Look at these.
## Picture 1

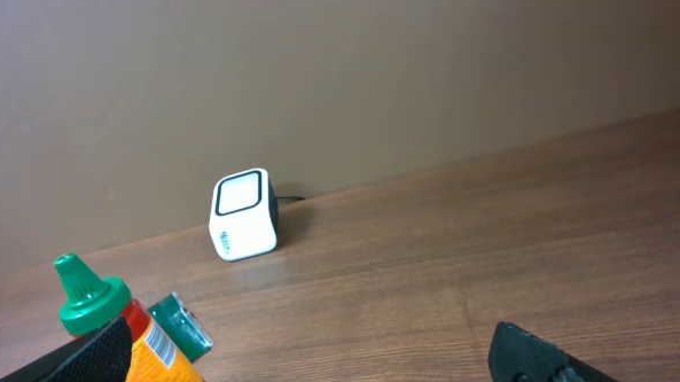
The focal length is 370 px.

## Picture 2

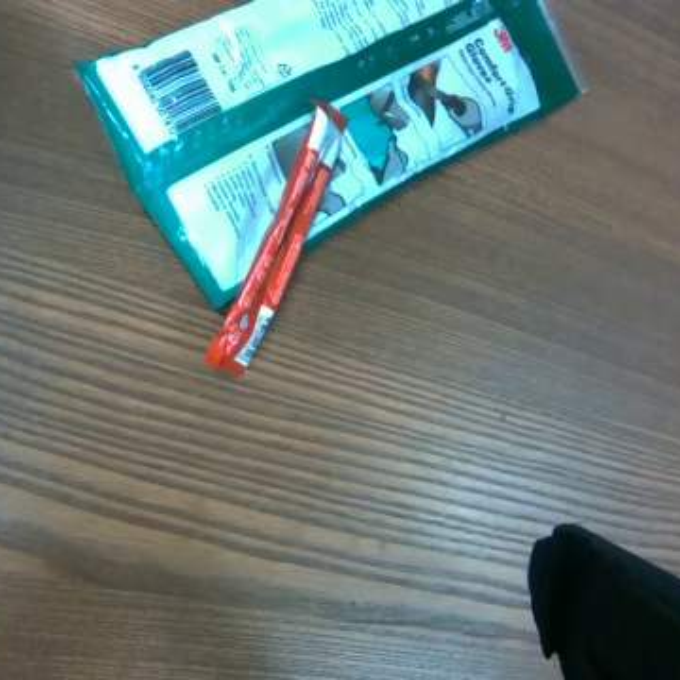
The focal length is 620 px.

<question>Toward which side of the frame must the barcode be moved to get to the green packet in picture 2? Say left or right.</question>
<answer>right</answer>
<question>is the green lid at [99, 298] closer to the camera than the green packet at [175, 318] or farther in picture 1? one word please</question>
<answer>closer</answer>
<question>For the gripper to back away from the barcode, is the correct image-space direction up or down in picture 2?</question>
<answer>down</answer>
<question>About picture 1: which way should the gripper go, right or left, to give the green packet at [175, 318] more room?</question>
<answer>right</answer>
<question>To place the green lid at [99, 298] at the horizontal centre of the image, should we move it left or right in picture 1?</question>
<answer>right</answer>
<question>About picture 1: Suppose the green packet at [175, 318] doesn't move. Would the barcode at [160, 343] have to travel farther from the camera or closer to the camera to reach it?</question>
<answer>farther</answer>
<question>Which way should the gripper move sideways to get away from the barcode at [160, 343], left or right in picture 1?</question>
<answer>right</answer>
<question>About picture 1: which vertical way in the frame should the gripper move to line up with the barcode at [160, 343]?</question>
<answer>down</answer>
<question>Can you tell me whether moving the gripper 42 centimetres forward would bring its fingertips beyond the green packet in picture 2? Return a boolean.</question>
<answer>True</answer>
